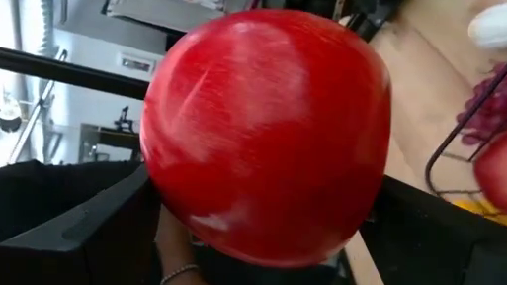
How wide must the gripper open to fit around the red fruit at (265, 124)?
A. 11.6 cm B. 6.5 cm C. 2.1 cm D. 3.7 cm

B.

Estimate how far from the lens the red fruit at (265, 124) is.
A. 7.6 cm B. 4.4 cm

A.

